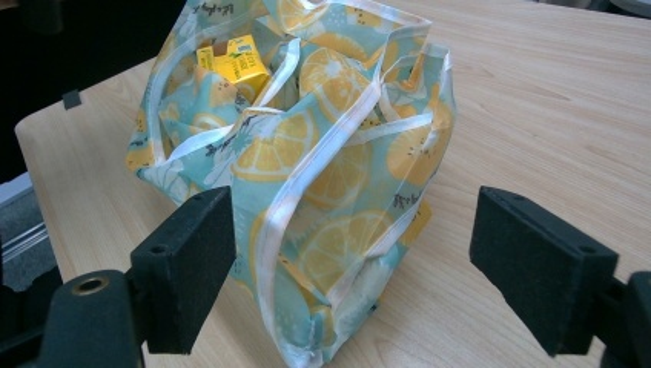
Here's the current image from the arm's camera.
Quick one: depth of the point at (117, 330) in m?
0.052

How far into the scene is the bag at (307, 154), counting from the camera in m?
0.129

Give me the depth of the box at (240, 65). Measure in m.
0.200

